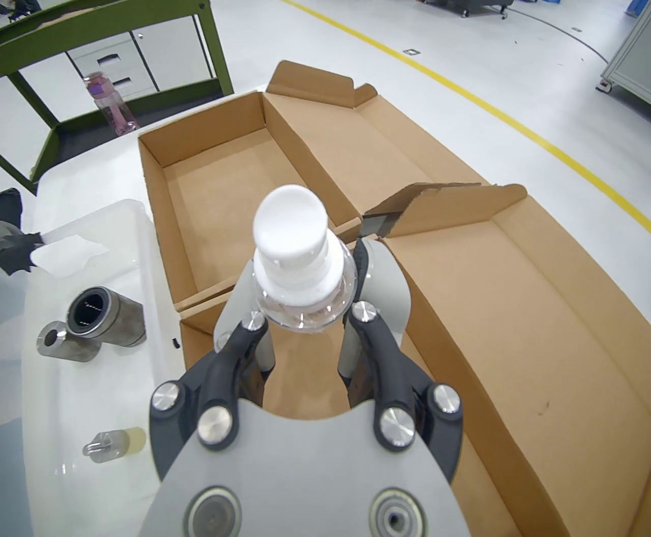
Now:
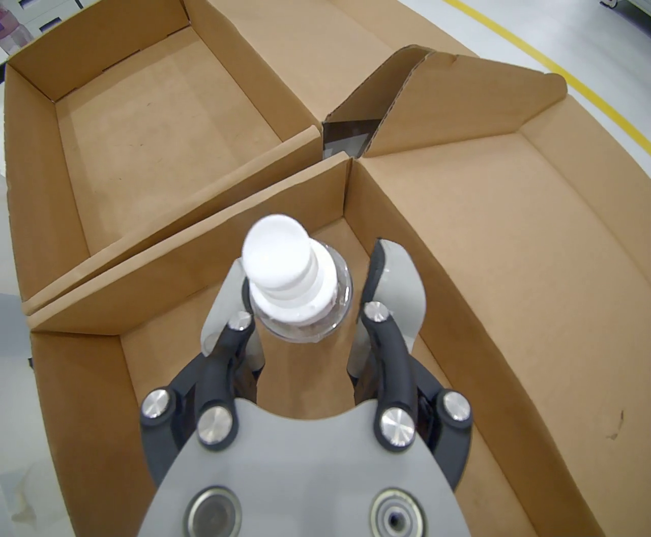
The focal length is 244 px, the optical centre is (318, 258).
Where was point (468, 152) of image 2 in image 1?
[451, 235]
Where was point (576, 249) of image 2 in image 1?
[523, 300]
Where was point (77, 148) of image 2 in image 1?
[183, 204]
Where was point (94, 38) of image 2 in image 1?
[201, 129]
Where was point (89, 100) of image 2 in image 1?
[191, 171]
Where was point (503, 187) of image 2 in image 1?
[473, 258]
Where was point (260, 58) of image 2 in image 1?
[326, 171]
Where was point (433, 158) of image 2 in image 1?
[428, 239]
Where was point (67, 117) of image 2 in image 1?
[174, 180]
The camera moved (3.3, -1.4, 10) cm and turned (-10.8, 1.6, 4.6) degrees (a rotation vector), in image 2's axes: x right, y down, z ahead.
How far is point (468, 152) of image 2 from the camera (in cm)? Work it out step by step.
Same point in image 1: (451, 235)
Lens distortion: too large to triangulate
Depth by eye ≈ 17.3 cm
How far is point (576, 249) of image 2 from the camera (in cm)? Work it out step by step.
Same point in image 1: (523, 300)
Lens distortion: too large to triangulate
Depth by eye ≈ 15.5 cm
